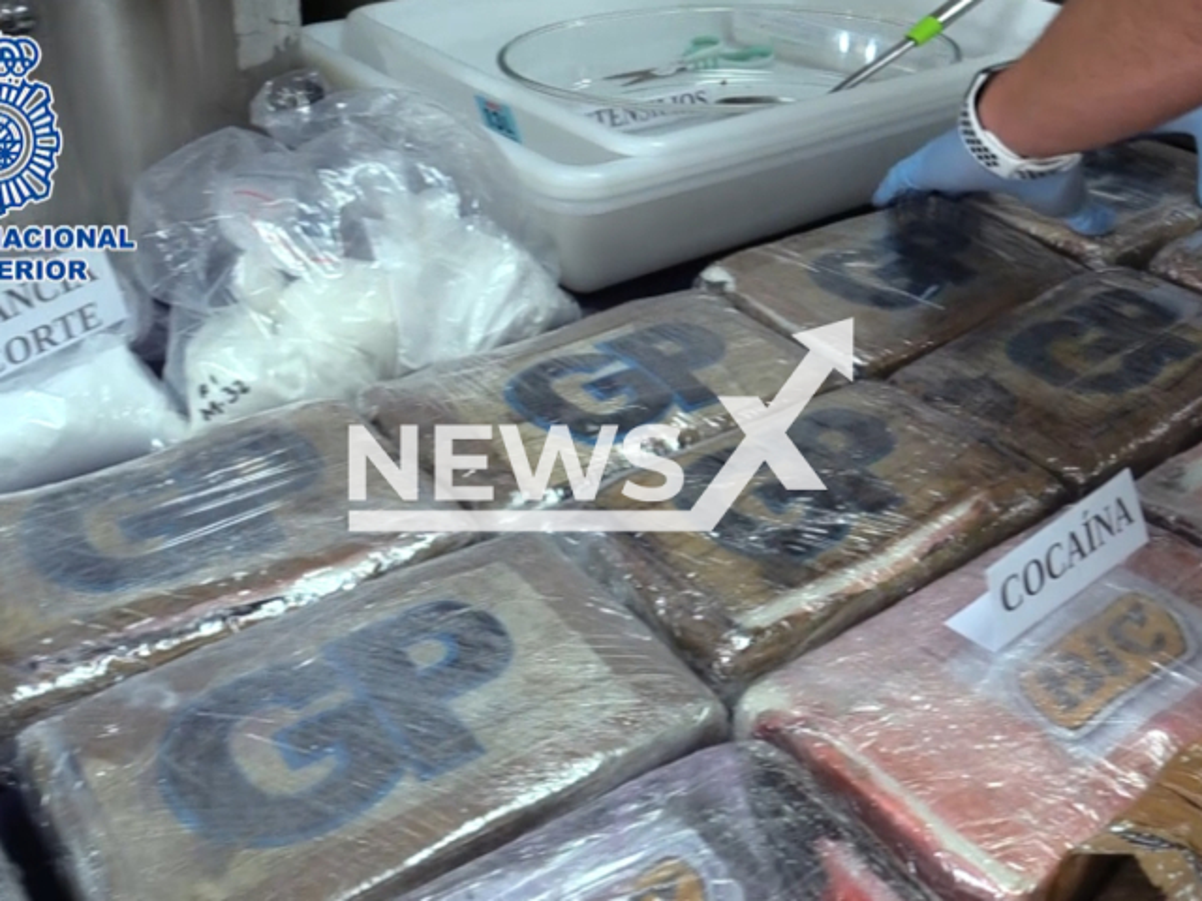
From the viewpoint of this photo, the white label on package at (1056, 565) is 667 millimetres away.
